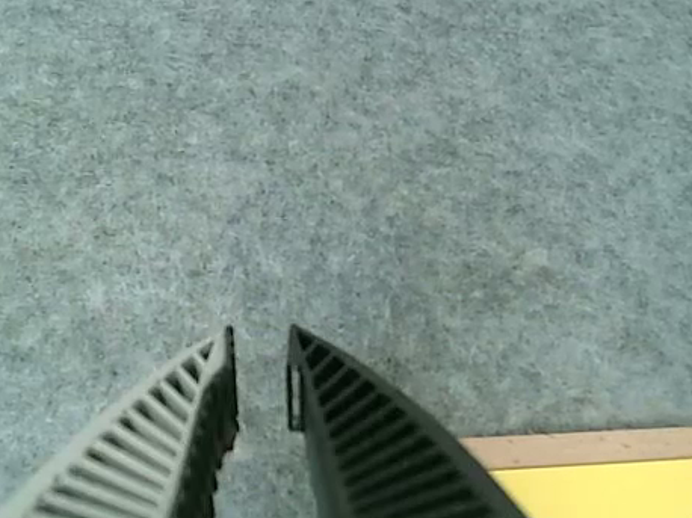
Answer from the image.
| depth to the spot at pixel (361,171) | 25.5 cm |
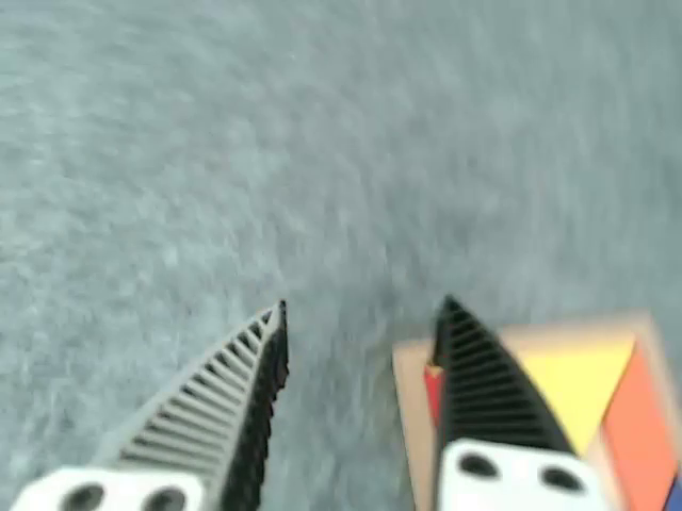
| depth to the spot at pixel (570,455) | 7.8 cm |
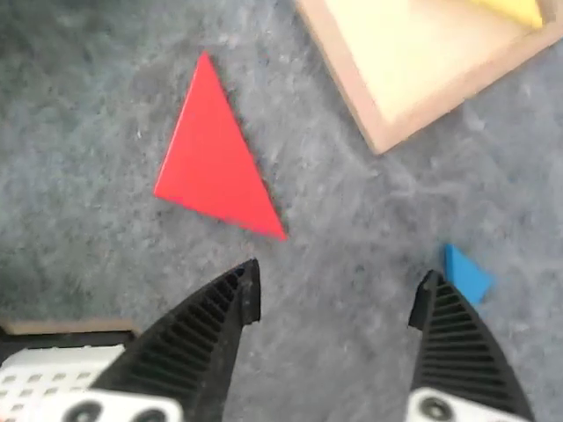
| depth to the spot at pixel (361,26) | 18.9 cm |
